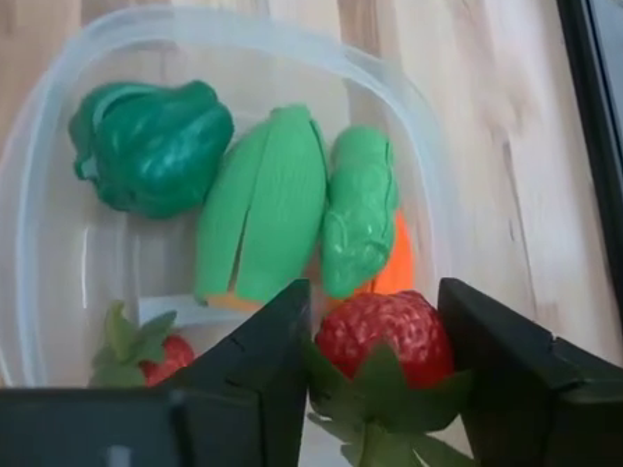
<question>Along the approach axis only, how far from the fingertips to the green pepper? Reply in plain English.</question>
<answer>The green pepper lies ahead of the gripper tips, along the gripper axis, by 2.1 in.</answer>
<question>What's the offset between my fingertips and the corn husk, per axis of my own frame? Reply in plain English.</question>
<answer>The move that takes the tool tip to the corn husk, in its own frame, is 1.4 in left, 0.2 in up and 2.2 in forward.</answer>
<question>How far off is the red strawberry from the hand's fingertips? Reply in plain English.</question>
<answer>Measured at the fingertips, my distance to the red strawberry is 0.9 in.</answer>
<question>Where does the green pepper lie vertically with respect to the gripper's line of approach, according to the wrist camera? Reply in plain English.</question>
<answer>In the gripper's frame, the green pepper sits relative to its pointing line, up or down, at 1.1 in up.</answer>
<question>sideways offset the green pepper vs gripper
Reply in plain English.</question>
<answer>In the left-right direction, the green pepper is displaced from the claw by 2.8 in left.</answer>
